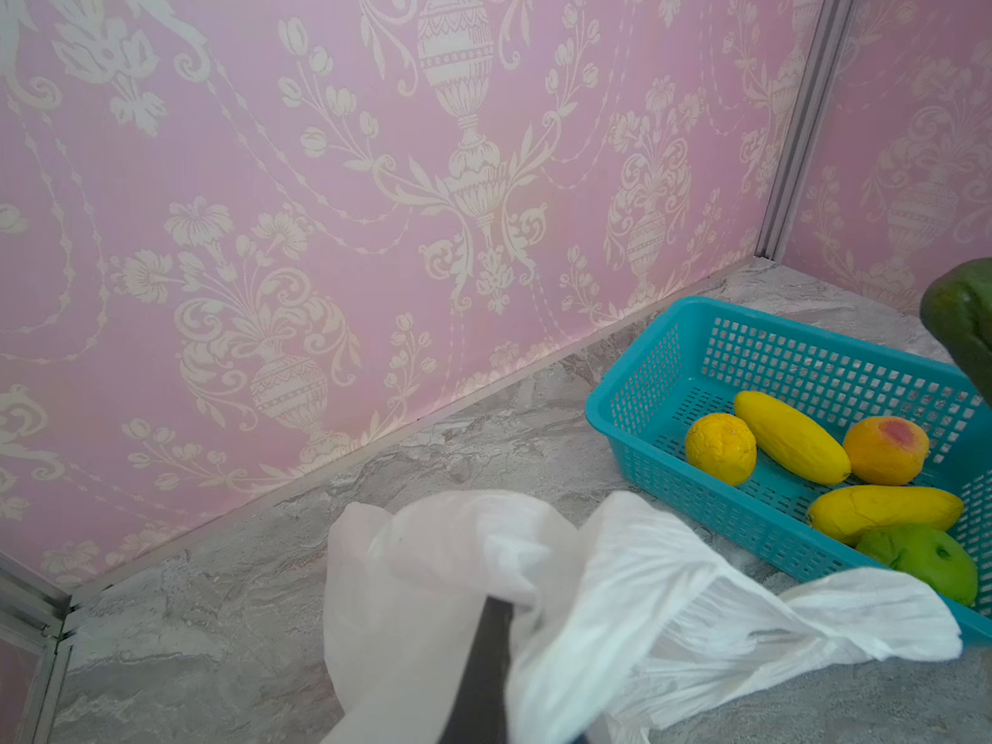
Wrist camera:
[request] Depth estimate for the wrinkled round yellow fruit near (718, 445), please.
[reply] 0.450m
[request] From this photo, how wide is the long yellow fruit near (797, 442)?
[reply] 0.058m
